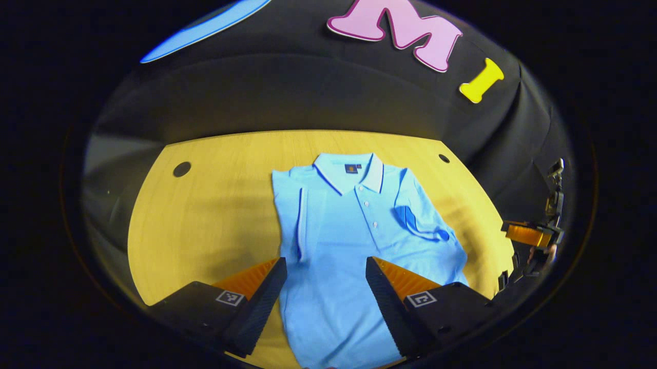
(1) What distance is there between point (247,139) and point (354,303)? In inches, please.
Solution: My estimate is 18.5 in.
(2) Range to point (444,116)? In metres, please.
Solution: 0.423 m from the camera.
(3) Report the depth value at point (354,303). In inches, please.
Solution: Somewhere near 7.0 in.
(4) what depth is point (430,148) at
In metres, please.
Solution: The depth is 0.546 m.
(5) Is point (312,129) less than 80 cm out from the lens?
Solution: Yes.
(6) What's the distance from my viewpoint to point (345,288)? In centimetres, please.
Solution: Its depth is about 19.4 cm.
